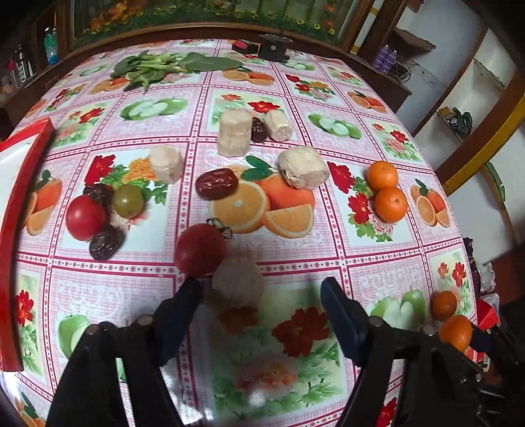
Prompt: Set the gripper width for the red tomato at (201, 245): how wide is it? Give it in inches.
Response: Looks like 1.1 inches.

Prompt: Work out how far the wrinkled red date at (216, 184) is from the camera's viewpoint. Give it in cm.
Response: Maybe 13.6 centimeters.

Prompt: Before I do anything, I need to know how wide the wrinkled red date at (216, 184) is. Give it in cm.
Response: Around 2.1 centimeters across.

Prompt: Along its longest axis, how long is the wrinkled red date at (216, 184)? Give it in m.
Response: It comes to about 0.031 meters.

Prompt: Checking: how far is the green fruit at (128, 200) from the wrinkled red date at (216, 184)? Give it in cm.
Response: 6.4 centimeters or so.

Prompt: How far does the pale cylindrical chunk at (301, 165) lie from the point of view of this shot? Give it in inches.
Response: Its depth is about 5.8 inches.

